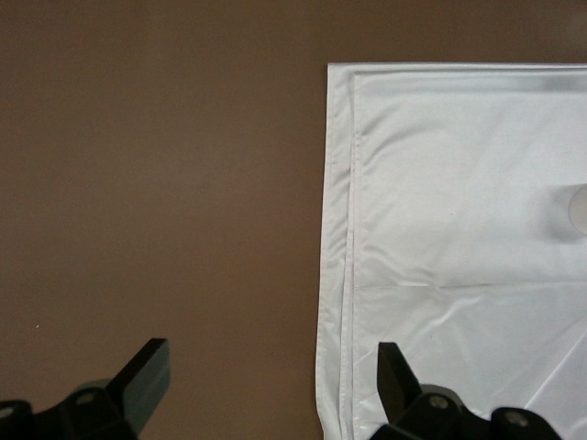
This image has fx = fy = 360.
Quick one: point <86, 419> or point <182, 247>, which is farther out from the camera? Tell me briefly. It's point <182, 247>.
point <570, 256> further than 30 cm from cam yes
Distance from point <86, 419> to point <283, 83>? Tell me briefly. Roughly 57.2 cm in a straight line.
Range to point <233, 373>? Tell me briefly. Roughly 62.9 cm from the viewpoint.
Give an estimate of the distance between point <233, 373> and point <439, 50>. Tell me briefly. Roughly 64.8 cm in a straight line.
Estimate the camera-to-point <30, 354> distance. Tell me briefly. About 64.3 cm from the camera.
